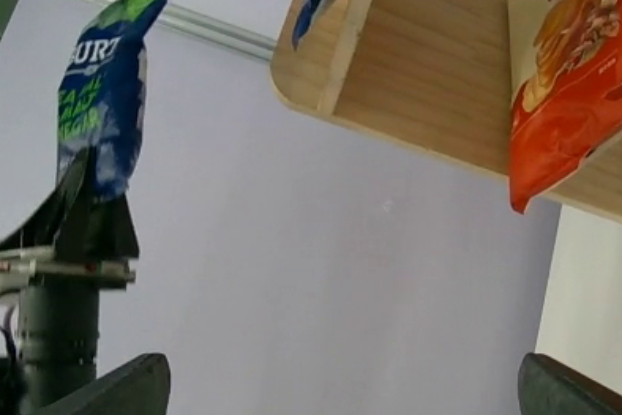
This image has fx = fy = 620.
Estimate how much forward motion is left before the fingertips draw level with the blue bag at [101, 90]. 0.294 m
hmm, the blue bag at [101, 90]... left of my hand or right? left
